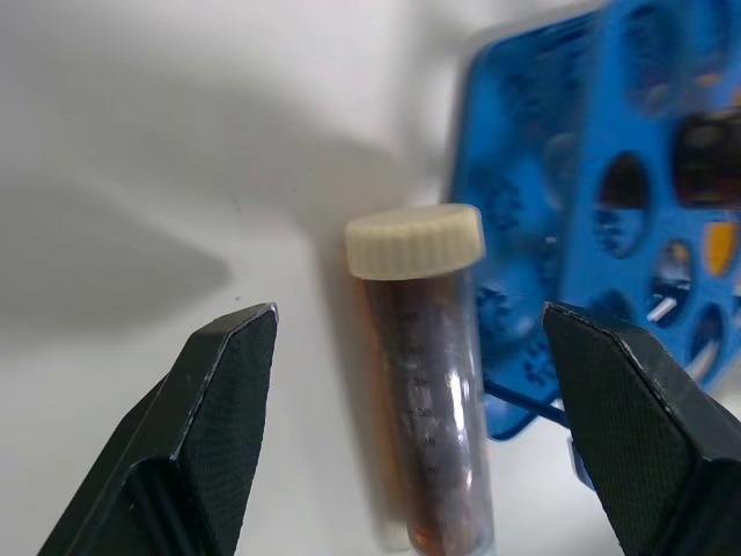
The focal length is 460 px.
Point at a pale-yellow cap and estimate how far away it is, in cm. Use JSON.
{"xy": [415, 242], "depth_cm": 11.4}
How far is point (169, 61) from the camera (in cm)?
9.8
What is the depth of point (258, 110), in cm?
11.1
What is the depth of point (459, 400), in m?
0.132
